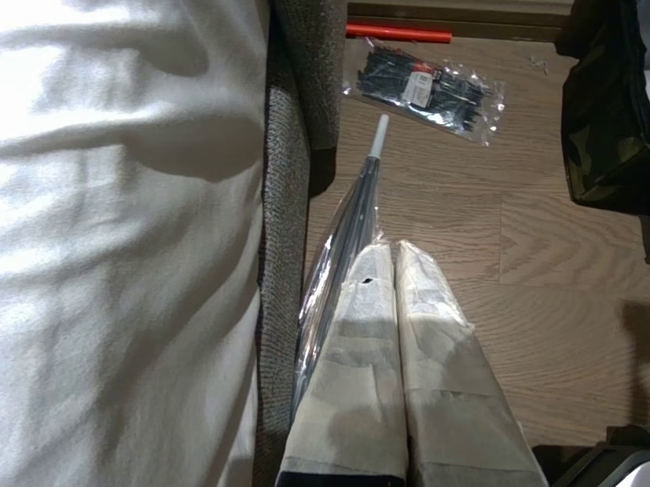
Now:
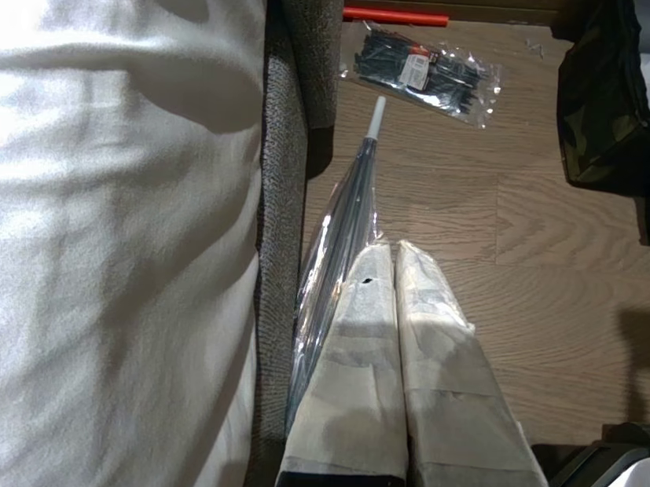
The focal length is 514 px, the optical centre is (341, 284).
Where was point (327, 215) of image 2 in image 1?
[330, 234]
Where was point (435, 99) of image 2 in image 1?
[439, 116]
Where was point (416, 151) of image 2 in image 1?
[419, 169]
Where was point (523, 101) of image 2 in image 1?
[527, 118]
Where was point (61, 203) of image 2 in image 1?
[55, 291]
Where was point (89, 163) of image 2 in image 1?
[84, 246]
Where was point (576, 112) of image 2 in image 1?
[581, 131]
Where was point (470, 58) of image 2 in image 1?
[473, 75]
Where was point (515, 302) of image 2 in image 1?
[519, 322]
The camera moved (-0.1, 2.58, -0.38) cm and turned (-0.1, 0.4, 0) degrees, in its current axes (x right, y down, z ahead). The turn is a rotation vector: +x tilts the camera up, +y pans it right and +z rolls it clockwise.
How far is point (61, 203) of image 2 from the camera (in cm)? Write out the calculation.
In image 1: (55, 291)
Lens distortion: small
Corrected for the turn = (55, 291) rotated by (0.1, -0.4, 0) degrees = (50, 290)
Shift in y = 290 - 203 = 87 px
Pixels from centre = 290 - 284 = 6 px
Depth = (focal length × move down - pixels from centre × move ahead) / shift = (514 × 2.58 - 6 × (-0.38)) / 87 = (1326.12 - (-2.28)) / 87 = 1328.4 / 87 = 15.3 cm
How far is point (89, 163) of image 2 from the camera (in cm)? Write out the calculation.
In image 1: (84, 246)
Lens distortion: small
Corrected for the turn = (84, 246) rotated by (0.1, -0.4, 0) degrees = (79, 245)
Shift in y = 245 - 163 = 82 px
Pixels from centre = 245 - 284 = -39 px
Depth = (focal length × move down - pixels from centre × move ahead) / shift = (514 × 2.58 - (-39) × (-0.38)) / 82 = (1326.12 - 14.82) / 82 = 1311.3 / 82 = 16.0 cm
